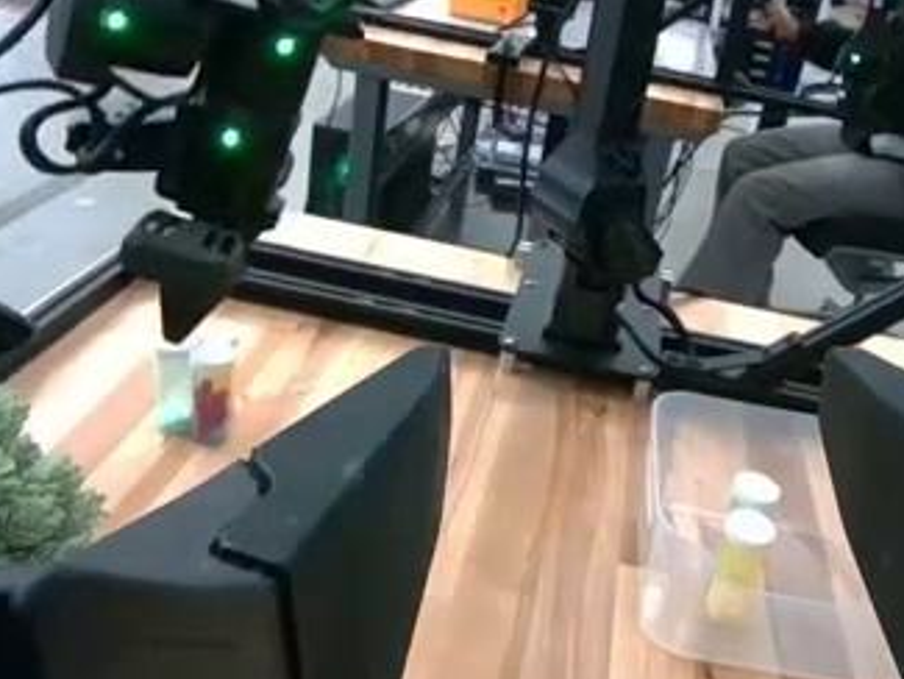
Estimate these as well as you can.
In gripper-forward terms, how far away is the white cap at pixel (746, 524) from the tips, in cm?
29.4 cm

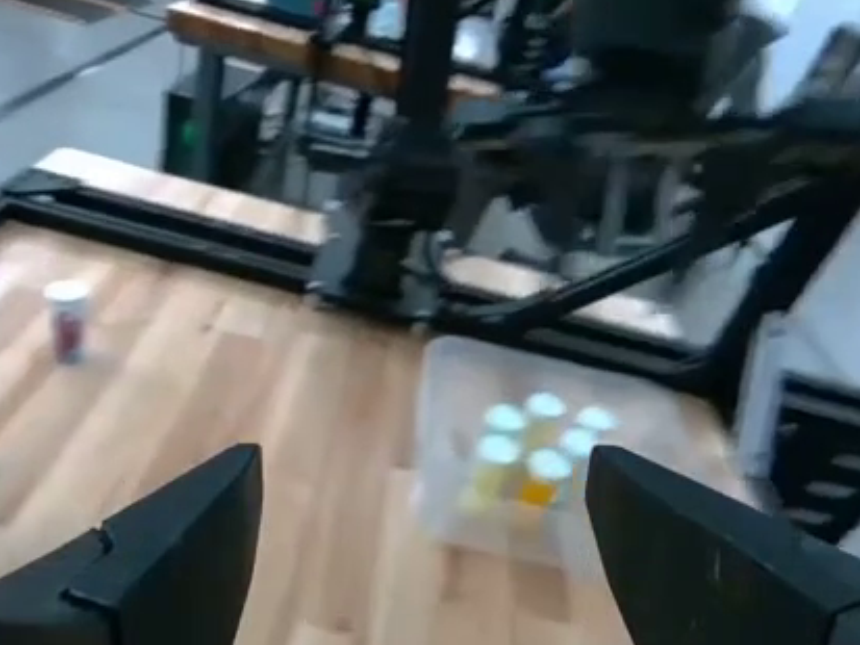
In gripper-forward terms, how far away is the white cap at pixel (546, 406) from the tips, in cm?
36.9 cm

